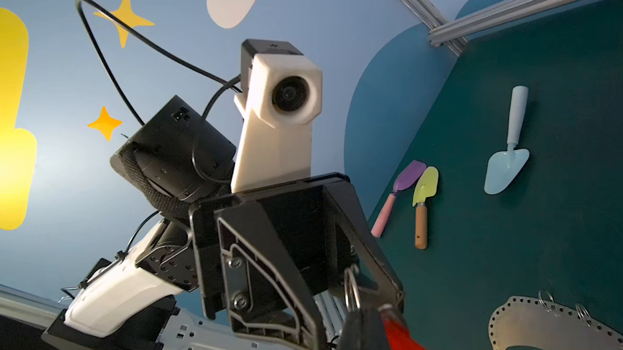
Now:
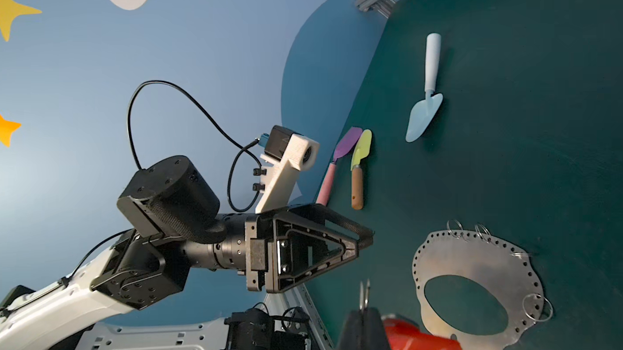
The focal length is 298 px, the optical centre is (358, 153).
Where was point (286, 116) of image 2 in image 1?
[347, 141]
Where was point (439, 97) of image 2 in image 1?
[524, 152]
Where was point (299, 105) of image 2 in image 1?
[362, 133]
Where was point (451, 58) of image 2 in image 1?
[536, 112]
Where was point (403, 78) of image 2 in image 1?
[476, 122]
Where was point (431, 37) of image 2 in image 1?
[517, 89]
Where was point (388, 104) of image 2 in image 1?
[458, 145]
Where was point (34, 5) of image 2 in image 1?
[148, 19]
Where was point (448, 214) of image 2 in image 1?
[537, 281]
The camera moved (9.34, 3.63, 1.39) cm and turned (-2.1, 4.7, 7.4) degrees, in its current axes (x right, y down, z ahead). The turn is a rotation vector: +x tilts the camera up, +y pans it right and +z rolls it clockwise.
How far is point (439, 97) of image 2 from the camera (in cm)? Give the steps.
Match in image 1: (524, 152)
Lens distortion: small
Corrected for the turn = (524, 152) rotated by (2.1, -4.7, -7.4) degrees = (492, 122)
Disparity in x = 492 - 439 = 53 px
Pixels from centre = 492 - 358 = 134 px
Depth = (focal length * move right - pixels from centre * move ahead) / disparity = (298 * 9.34 - 134 * 1.39) / 53 = (2783.32 - 186.26) / 53 = 2597.06 / 53 = 49.0 cm
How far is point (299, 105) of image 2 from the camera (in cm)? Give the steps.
Match in image 1: (362, 133)
Lens distortion: small
Corrected for the turn = (362, 133) rotated by (2.1, -4.7, -7.4) degrees = (334, 123)
Disparity in x = 334 - 299 = 35 px
Pixels from centre = 334 - 358 = -24 px
Depth = (focal length * move right - pixels from centre * move ahead) / disparity = (298 * 9.34 - (-24) * 1.39) / 35 = (2783.32 - (-33.36)) / 35 = 2816.68 / 35 = 80.5 cm
